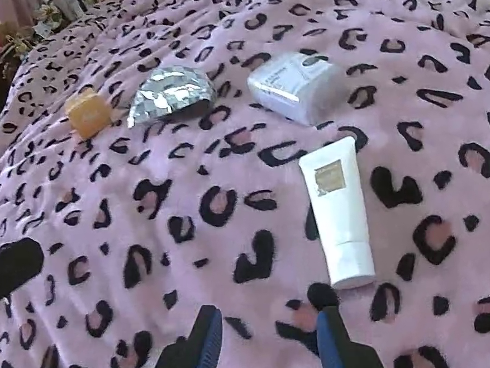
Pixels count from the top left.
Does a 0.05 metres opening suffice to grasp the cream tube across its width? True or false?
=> True
